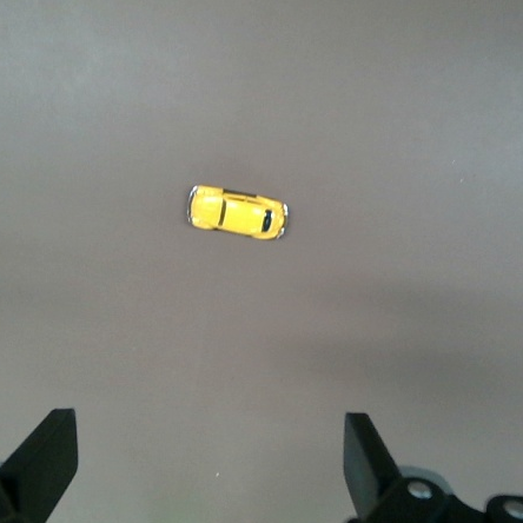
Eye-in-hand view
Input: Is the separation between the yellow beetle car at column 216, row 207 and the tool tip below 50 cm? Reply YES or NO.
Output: YES
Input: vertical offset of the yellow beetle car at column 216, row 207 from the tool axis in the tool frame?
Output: up by 7.3 cm
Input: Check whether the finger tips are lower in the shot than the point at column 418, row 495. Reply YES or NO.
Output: NO
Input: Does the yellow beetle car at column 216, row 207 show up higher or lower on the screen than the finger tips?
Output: higher
